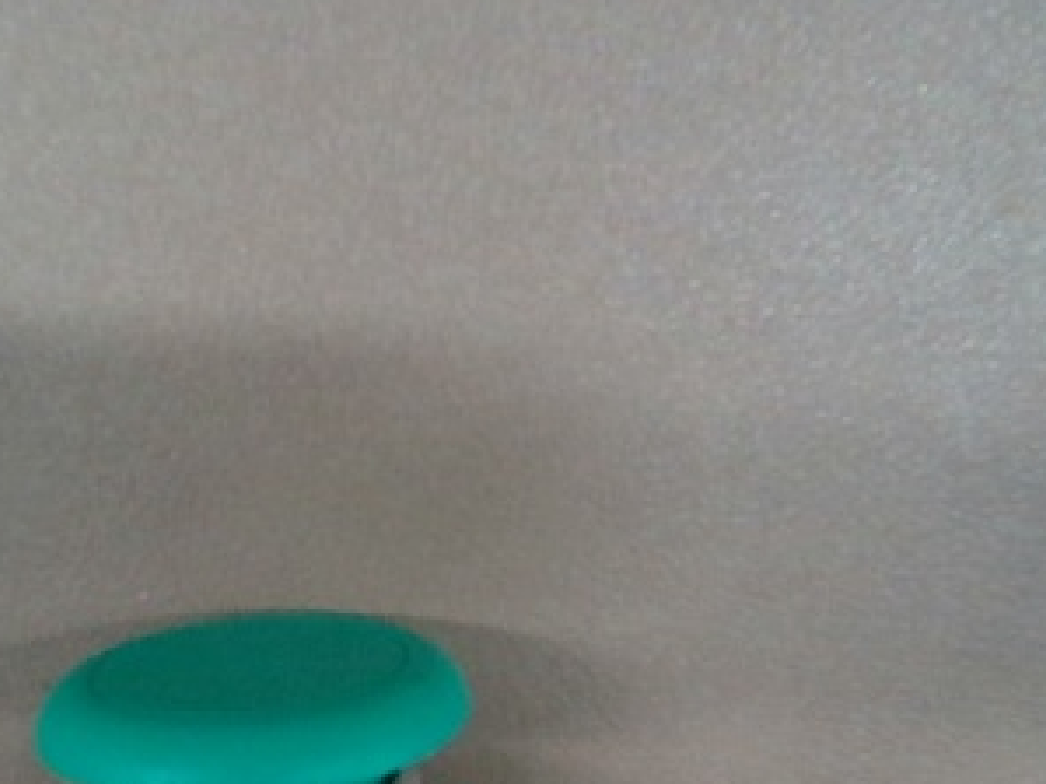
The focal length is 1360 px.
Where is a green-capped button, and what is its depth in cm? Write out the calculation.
Position in the image: (250, 726)
Opposite edges: (39, 747), (465, 714)
Size in pixels = √((465 − 39)² + (747 − 714)²) = 427 px
Actual size ≈ 3.7 cm
Distance = focal length × actual size / size in pixels = 1360 × 3.7 / 427 = 11.8 cm
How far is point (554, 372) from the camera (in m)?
0.136
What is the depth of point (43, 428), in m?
0.137
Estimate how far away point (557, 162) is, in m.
0.132
